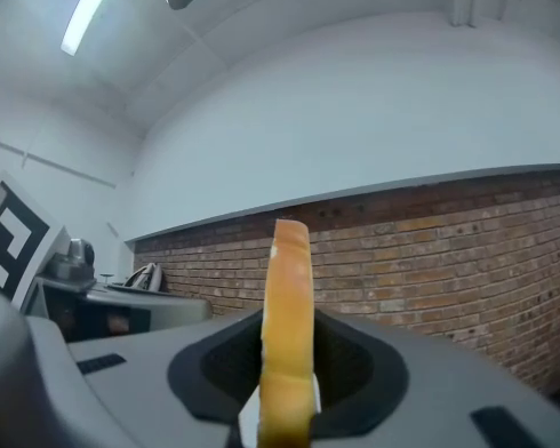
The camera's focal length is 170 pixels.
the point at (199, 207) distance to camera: 42in
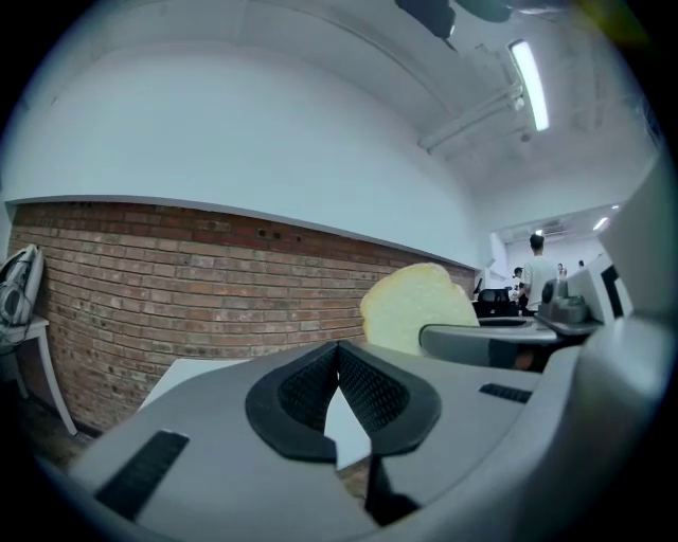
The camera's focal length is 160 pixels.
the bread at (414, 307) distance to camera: 6in
